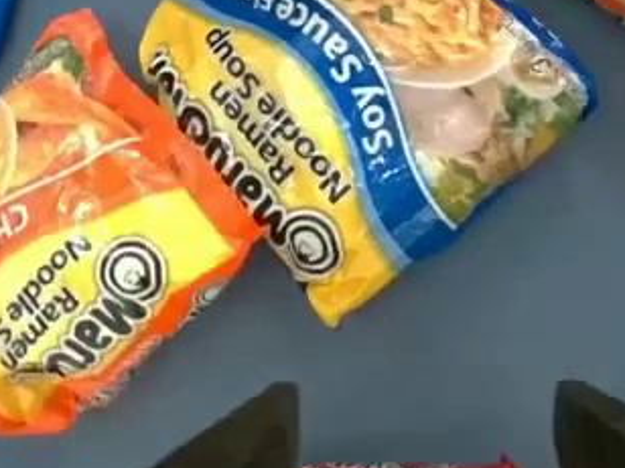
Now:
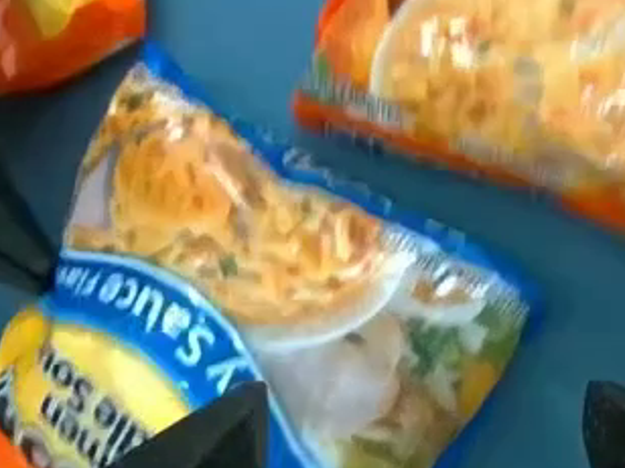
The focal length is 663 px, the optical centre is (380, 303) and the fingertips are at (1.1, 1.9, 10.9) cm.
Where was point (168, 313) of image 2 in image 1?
[330, 39]
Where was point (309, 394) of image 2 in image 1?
[425, 123]
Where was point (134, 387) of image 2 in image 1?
[293, 90]
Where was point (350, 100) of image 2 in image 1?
out of view
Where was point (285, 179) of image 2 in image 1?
out of view
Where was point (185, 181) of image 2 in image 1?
out of view
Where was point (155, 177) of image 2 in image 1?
out of view
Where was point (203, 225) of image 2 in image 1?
out of view
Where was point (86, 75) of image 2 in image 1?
out of view
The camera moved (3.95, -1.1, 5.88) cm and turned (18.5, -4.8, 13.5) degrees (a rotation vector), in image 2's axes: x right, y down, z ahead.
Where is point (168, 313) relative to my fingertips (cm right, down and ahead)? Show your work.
In image 1: (330, 39)
Lens distortion: small
Corrected for the turn = (330, 39) rotated by (-18.5, 4.8, -13.5) degrees = (355, 276)
Disparity in x = 355 − 168 = 187 px
Pixels from centre = 355 − 380 = -25 px
Depth = (focal length × move right − pixels from centre × move ahead) / disparity = (663 × 3.95 − (-25) × 5.88) / 187 = (2618.85 − (-147)) / 187 = 2765.85 / 187 = 14.8 cm
Right of the camera = (x − centre x) × depth / focal length = (168 − 380) × 14.8 / 663 = -4.7 cm
Down from the camera = (y − centre y) × depth / focal length = (313 − 303) × 14.8 / 663 = 0.2 cm
From the fingertips = (right, down, depth) − fingertips = (-4.7, 0.2, 14.8) − (1.1, 1.9, 10.9) = (-5.8, -1.7, 3.9) cm
Between the fingers? no
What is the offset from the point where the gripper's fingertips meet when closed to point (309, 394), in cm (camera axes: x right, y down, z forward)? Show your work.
In image 1: (425, 123)
Lens distortion: small
Corrected for the turn = (425, 123) rotated by (-18.5, 4.8, -13.5) degrees = (461, 327)
Disparity in x = 461 − 309 = 152 px
Pixels from centre = 461 − 380 = 81 px
Depth = (focal length × move right − pixels from centre × move ahead) / disparity = (663 × 3.95 − 81 × 5.88) / 152 = (2618.85 − 476.28) / 152 = 2142.57 / 152 = 14.1 cm
Right of the camera = (x − centre x) × depth / focal length = (309 − 380) × 14.1 / 663 = -1.5 cm
Down from the camera = (y − centre y) × depth / focal length = (394 − 303) × 14.1 / 663 = 1.9 cm
From the fingertips = (right, down, depth) − fingertips = (-1.5, 1.9, 14.1) − (1.1, 1.9, 10.9) = (-2.6, 0.0, 3.2) cm
Between the fingers? no
